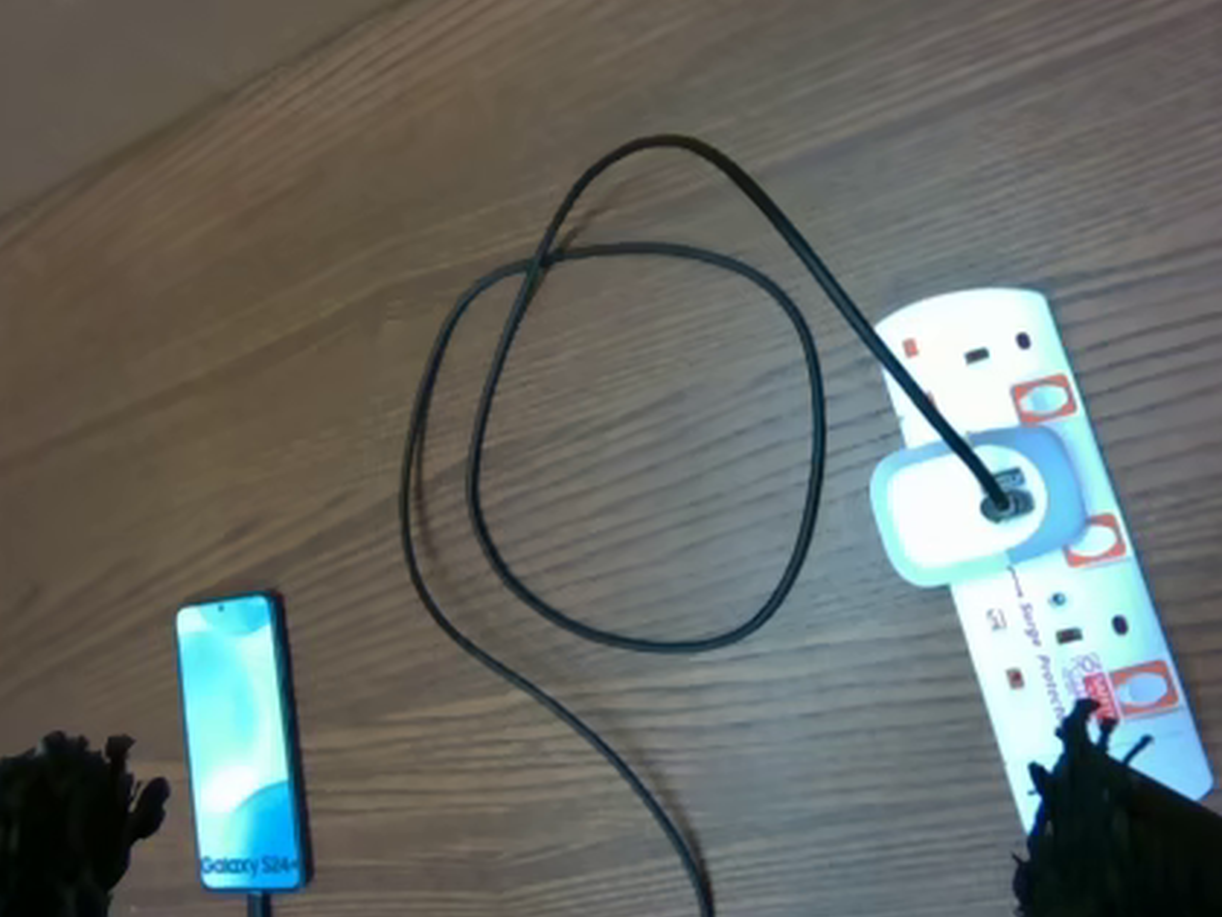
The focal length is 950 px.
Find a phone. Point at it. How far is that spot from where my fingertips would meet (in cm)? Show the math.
Where the fingertips would meet: at (586, 793), depth ≈ 9.5 cm
Phone: at (231, 630), depth ≈ 52.9 cm
Forward = object depth - fingertip depth = 52.9 - 9.5 = 43.4 cm
Right of the fingertips ≈ -20.0 cm
Down from the fingertips ≈ 6.8 cm
Distance = sqrt(forward^2 + right^2 + down^2) = sqrt(43.4^2 + (-20.0)^2 + 6.8^2) = 48.3 cm
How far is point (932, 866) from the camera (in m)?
0.38
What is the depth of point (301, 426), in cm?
53.0
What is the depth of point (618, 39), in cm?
46.7
